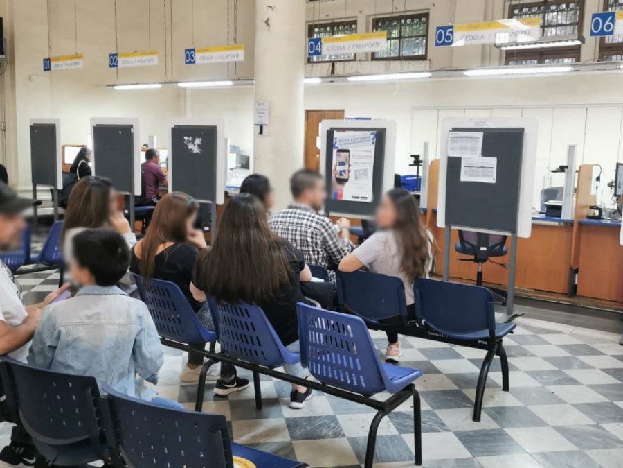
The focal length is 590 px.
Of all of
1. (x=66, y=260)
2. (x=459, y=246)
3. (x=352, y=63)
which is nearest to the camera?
(x=66, y=260)

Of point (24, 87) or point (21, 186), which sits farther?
point (24, 87)

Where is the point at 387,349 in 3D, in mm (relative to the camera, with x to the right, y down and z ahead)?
(555, 838, 4228)

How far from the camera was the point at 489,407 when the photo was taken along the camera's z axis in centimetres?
342

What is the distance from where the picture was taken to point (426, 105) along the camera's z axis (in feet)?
36.0

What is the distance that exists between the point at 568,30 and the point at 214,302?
9.03m

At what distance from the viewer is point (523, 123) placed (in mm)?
4268

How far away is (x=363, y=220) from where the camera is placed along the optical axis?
0.85 metres

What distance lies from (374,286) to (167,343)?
1218 millimetres

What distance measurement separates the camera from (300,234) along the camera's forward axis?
1327 mm

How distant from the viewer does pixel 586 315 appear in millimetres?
5583

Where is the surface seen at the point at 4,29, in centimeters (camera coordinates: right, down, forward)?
(-550, -367, 1082)

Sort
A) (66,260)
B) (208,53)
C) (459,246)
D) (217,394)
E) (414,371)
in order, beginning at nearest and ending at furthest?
(66,260) → (414,371) → (217,394) → (459,246) → (208,53)

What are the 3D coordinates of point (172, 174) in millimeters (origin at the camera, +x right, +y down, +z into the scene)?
(-282, -120, 1203)

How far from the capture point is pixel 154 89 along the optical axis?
1414cm

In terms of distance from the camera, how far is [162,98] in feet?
50.7

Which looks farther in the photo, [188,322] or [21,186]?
[188,322]

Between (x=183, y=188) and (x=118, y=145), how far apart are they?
0.49 feet

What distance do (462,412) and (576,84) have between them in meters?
7.78

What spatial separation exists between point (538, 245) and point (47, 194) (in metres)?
6.37

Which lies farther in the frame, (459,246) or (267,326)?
(459,246)

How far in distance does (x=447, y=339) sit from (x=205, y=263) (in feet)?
6.83

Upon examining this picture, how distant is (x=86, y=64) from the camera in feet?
9.29
